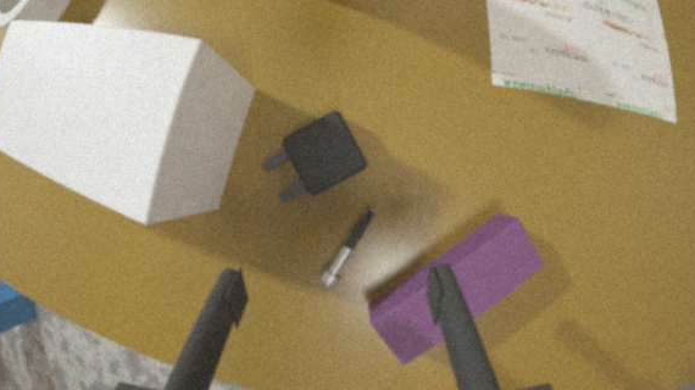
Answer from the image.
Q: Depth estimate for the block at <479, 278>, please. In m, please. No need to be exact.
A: 0.18 metres
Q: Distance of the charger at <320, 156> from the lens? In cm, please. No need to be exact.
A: 20 centimetres
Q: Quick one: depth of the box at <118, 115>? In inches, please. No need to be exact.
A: 5 inches
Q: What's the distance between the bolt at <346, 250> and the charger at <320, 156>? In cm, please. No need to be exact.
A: 6 centimetres
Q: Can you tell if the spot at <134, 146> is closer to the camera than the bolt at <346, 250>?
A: yep
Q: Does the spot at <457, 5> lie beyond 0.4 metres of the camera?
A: nope
